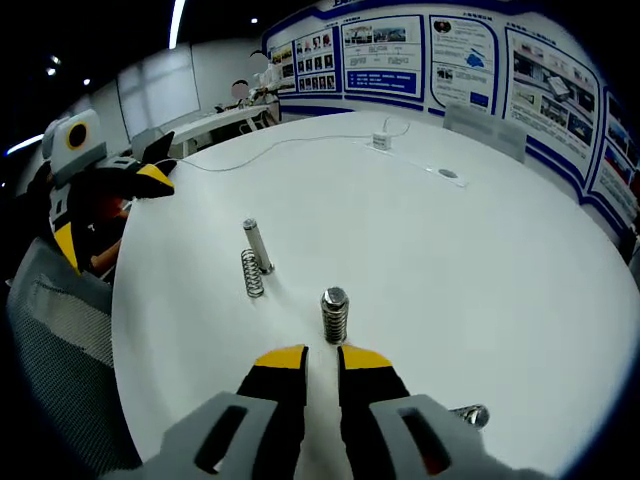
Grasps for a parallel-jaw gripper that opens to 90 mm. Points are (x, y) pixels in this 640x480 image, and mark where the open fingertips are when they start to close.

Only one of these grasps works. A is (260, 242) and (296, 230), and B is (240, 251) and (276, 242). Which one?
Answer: B

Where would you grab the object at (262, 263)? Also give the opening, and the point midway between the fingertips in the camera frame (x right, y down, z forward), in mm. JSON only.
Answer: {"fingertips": [[244, 248], [270, 255]], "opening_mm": 29, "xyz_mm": [-59, 4, 179]}

